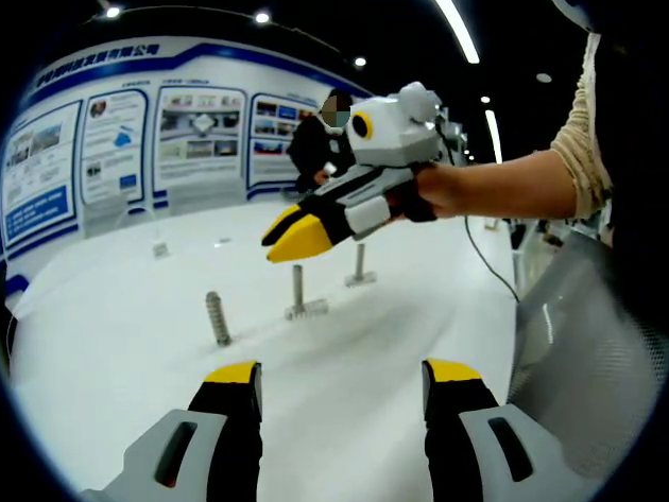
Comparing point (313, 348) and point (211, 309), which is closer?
point (211, 309)

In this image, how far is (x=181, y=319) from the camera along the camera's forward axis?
8.64 inches

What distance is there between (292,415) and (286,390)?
0.085ft

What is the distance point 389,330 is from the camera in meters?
0.236

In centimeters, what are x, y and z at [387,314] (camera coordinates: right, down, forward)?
(6.5, 7.9, 26.6)

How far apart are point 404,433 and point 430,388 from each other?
3.33 inches

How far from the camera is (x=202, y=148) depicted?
171.9 centimetres

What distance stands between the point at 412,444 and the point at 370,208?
177 millimetres

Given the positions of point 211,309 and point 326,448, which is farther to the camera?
point 211,309

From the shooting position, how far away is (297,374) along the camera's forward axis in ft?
0.569

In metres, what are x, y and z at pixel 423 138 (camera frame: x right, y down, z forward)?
(0.074, -0.096, 0.164)

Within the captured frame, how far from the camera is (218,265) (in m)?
0.374

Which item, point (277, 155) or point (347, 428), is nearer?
point (347, 428)

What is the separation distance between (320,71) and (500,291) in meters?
3.246

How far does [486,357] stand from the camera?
18.2 cm

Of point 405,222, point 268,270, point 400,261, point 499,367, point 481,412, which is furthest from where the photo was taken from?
point 405,222

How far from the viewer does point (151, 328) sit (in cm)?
19.3

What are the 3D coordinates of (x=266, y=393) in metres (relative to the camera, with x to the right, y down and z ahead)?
(-0.056, 0.114, 0.149)

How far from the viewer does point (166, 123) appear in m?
1.352

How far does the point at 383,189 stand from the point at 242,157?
2344 millimetres

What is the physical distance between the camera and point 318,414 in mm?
135

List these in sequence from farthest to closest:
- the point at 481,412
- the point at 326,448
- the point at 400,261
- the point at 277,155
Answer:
the point at 277,155 > the point at 400,261 > the point at 326,448 > the point at 481,412

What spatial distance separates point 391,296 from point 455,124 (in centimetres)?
382.3
